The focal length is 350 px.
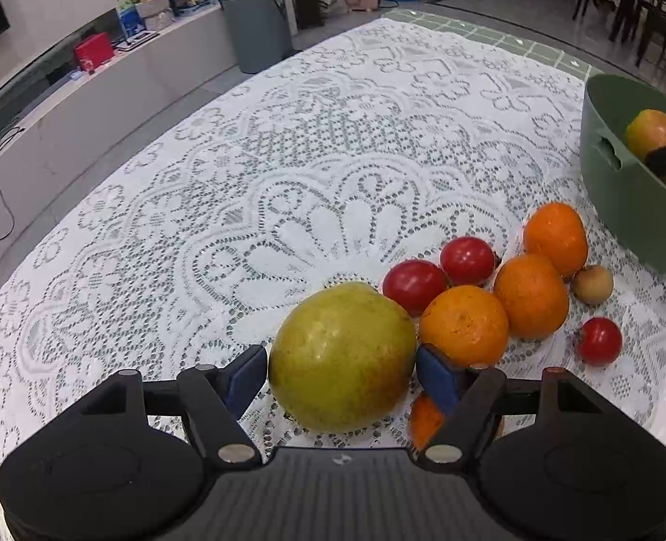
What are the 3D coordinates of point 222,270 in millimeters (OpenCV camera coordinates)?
(-75, 0, 231)

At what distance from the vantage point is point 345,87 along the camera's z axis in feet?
1.148

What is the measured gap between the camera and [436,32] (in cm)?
43.7

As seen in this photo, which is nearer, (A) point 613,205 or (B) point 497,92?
(A) point 613,205

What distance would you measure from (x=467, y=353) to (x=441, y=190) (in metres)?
0.139

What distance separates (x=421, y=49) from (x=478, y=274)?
36.4 centimetres

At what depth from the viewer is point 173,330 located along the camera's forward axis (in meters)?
0.210

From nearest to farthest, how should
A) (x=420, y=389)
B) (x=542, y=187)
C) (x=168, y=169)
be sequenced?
1. (x=420, y=389)
2. (x=542, y=187)
3. (x=168, y=169)

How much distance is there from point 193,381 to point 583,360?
0.195 metres

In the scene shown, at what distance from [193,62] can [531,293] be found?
4.959ft

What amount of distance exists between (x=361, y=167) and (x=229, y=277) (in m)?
0.133

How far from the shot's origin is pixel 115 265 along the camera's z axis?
0.248m

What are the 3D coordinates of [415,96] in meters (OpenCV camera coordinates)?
(0.085, -0.180, 0.327)

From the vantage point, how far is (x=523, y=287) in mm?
156

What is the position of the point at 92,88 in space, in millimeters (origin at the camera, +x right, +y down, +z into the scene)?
(-876, -654, 928)

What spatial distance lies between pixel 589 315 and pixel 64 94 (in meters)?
1.519

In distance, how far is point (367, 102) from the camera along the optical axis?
0.326m

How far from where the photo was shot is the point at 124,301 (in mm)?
227

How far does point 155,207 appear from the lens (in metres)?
0.278

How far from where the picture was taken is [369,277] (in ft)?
0.705

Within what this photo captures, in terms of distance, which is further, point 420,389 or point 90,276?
point 90,276

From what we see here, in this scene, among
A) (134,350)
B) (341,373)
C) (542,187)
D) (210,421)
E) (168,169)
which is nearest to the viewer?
(210,421)

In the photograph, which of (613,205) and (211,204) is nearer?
(613,205)
